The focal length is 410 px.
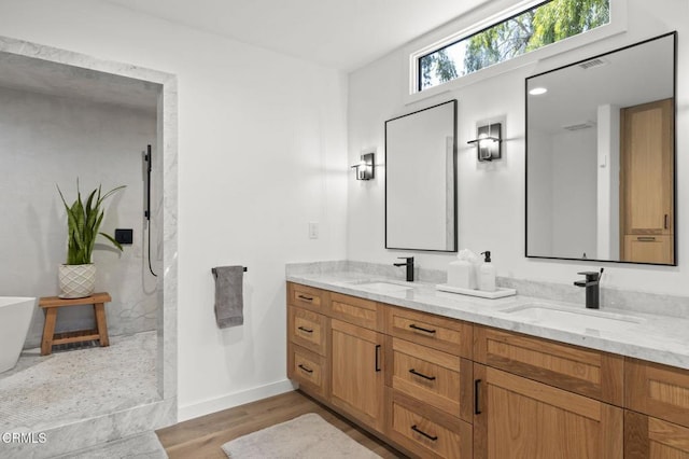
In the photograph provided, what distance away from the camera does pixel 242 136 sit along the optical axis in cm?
297

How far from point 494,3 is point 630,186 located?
4.36 feet

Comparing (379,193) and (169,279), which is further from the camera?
(379,193)

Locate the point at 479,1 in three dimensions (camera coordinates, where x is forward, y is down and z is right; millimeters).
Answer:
(2398, -1347, 799)

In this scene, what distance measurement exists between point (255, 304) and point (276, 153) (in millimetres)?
1162

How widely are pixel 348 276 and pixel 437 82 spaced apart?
1.57 metres

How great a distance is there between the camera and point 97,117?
160 inches

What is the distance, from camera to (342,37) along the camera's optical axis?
289cm

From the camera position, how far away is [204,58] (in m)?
2.80

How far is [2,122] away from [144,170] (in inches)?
47.2

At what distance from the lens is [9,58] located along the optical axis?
7.38 feet

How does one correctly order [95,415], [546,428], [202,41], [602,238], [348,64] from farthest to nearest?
1. [348,64]
2. [202,41]
3. [95,415]
4. [602,238]
5. [546,428]

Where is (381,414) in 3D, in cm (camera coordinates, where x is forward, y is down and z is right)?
(231, 105, 21)

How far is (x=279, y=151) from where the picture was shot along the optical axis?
10.4 ft

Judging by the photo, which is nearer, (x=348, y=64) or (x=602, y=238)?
(x=602, y=238)

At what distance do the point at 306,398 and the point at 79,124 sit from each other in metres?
3.37

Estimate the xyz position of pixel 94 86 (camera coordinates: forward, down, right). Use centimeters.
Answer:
(355, -125, -219)

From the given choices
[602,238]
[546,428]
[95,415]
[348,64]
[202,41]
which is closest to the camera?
[546,428]

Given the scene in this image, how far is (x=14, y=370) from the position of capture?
3107 millimetres

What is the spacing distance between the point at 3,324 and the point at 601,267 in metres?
3.96

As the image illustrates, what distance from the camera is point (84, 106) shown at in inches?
157

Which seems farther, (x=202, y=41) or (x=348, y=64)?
(x=348, y=64)

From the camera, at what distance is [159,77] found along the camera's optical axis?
2.61 metres
